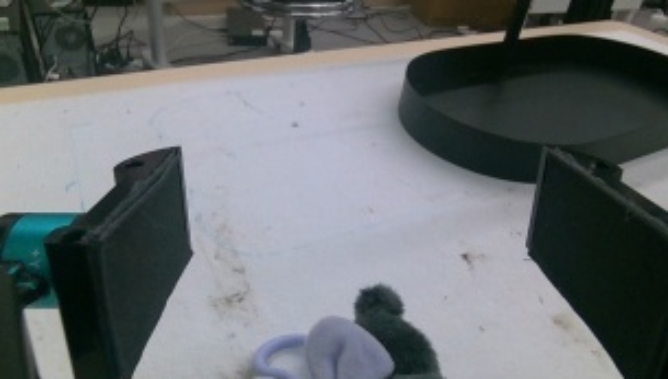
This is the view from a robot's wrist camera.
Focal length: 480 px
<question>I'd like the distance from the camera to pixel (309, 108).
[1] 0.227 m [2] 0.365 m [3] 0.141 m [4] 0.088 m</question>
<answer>2</answer>
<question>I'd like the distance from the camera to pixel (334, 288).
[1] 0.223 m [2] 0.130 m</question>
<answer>1</answer>
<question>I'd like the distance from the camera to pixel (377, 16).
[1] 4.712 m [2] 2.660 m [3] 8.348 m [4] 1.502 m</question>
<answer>2</answer>
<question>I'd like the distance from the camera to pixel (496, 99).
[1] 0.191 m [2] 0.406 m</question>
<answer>2</answer>
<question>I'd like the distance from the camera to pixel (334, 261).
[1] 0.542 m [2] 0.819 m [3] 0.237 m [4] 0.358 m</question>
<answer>3</answer>
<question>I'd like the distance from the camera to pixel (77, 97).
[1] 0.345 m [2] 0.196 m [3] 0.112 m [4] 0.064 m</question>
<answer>1</answer>
